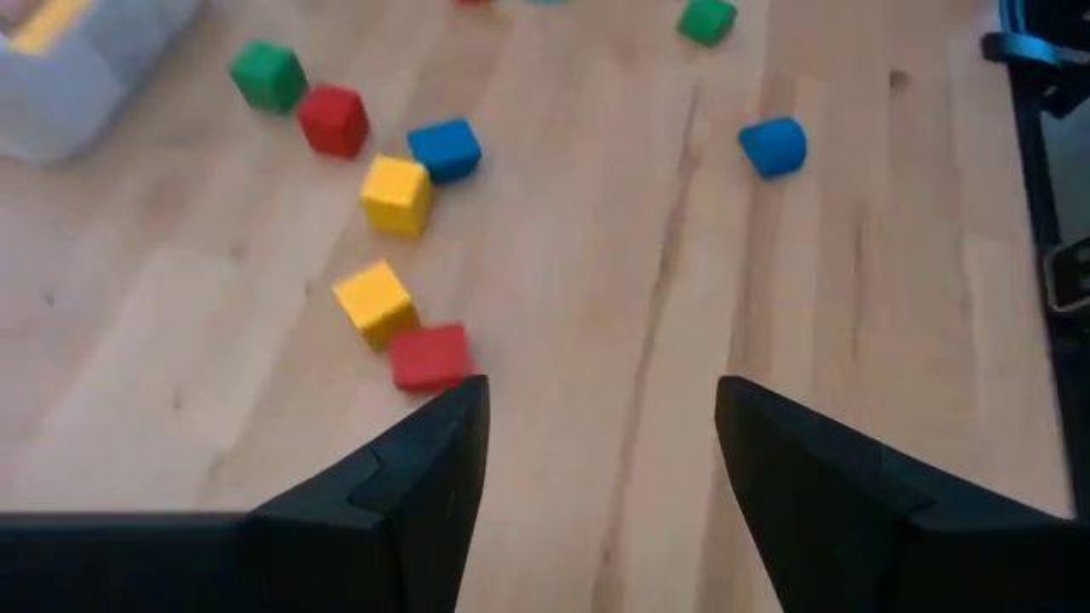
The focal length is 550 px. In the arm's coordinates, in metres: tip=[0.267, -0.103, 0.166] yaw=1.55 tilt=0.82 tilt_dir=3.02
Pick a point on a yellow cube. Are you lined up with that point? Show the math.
Yellow cube: pixel (377, 300)
Spot straight below the gripper: (533, 514)
Offset right in the image ≈ -0.082 m
Offset up in the image ≈ 0.097 m
Image right, in the arm's axes = (cos(yaw), sin(yaw)) = (cos(1.55), sin(1.55)) = (0.021, 1.000)
Image up, in the arm's axes = (-sin(yaw), cos(yaw)) = (-1.000, 0.021)
Move = offset right × image right + offset up × image up = -0.082 × (0.021, 1.000) + 0.097 × (-1.000, 0.021) = (-0.099, -0.080) m
Target = tip + move = (0.267, -0.103) + (-0.099, -0.080) = (0.168, -0.183) m
Distance to move = √((-0.099)² + (-0.080)²) = 0.127 m
Lined up (within 0.02 m)? 0.127 ≥ 0.02, so no
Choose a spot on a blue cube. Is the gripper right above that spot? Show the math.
Blue cube: pixel (445, 145)
Spot straight below the gripper: (533, 514)
Offset right in the image ≈ -0.057 m
Offset up in the image ≈ 0.207 m
Image right, in the arm's axes = (cos(yaw), sin(yaw)) = (cos(1.55), sin(1.55)) = (0.021, 1.000)
Image up, in the arm's axes = (-sin(yaw), cos(yaw)) = (-1.000, 0.021)
Move = offset right × image right + offset up × image up = -0.057 × (0.021, 1.000) + 0.207 × (-1.000, 0.021) = (-0.208, -0.053) m
Target = tip + move = (0.267, -0.103) + (-0.208, -0.053) = (0.059, -0.156) m
Distance to move = √((-0.208)² + (-0.053)²) = 0.215 m
Lined up (within 0.02 m)? 0.215 ≥ 0.02, so no
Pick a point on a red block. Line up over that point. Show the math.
Red block: pixel (334, 125)
Spot straight below the gripper: (533, 514)
Offset right in the image ≈ -0.121 m
Offset up in the image ≈ 0.212 m
Image right, in the arm's axes = (cos(yaw), sin(yaw)) = (cos(1.55), sin(1.55)) = (0.021, 1.000)
Image up, in the arm's axes = (-sin(yaw), cos(yaw)) = (-1.000, 0.021)
Move = offset right × image right + offset up × image up = -0.121 × (0.021, 1.000) + 0.212 × (-1.000, 0.021) = (-0.215, -0.117) m
Target = tip + move = (0.267, -0.103) + (-0.215, -0.117) = (0.052, -0.220) m
Distance to move = √((-0.215)² + (-0.117)²) = 0.245 m
Lined up to begin with (within 0.02 m)? 0.245 ≥ 0.02, so no
